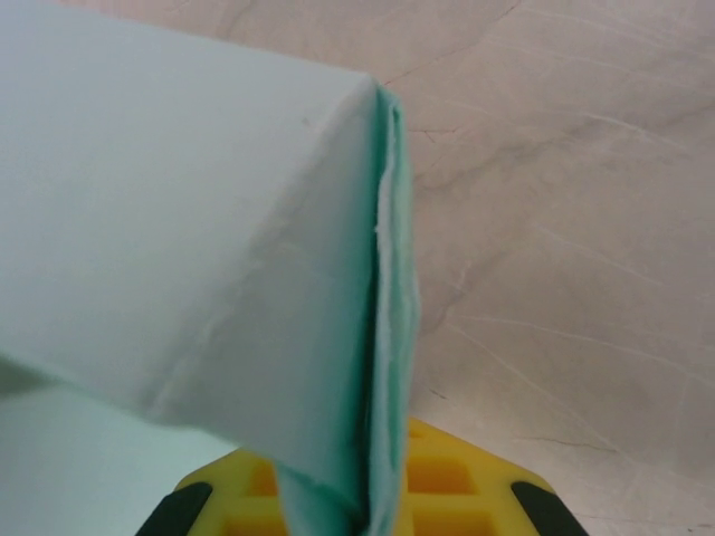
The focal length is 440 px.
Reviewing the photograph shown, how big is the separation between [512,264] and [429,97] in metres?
0.060

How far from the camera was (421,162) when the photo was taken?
0.460ft

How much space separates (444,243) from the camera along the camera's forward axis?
135 mm

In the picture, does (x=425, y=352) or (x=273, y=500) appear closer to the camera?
(x=273, y=500)

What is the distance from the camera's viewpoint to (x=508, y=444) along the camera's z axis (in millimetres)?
123

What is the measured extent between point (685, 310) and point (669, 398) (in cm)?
2.2

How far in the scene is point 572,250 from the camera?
0.395ft

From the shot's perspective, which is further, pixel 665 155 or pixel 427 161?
pixel 427 161

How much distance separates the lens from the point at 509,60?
131mm

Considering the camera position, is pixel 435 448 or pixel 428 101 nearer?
pixel 435 448

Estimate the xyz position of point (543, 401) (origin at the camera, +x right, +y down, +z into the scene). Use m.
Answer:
(0.053, 0.036, 0.120)

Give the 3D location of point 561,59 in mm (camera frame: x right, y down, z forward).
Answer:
(60, -61, 125)

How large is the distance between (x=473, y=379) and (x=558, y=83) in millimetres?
89

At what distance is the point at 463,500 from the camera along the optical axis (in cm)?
5.8

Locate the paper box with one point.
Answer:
(191, 223)

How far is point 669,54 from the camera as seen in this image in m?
0.115

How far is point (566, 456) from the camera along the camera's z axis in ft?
0.384

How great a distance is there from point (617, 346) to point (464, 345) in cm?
4.0
